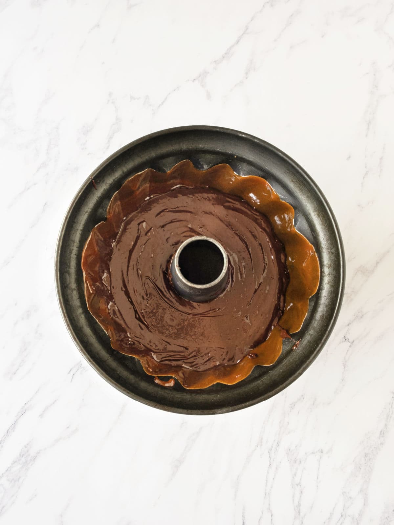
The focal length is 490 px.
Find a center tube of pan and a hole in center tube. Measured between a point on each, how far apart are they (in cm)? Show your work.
Center tube of pan: pixel (199, 269), depth ≈ 45.7 cm
Hole in center tube: pixel (201, 262), depth ≈ 45.6 cm
Gap in the image plane ≈ 0.7 cm
Depth gap = 45.7 - 45.6 = 0.1 cm
Straight-line distance = √(gap in the image plane² + depth gap²) = √(0.7² + 0.1²) = 0.7 cm
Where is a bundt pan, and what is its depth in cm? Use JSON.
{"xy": [202, 157], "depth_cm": 45.4}
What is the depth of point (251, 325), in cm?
45.3
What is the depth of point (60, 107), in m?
0.556
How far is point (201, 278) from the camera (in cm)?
45.8
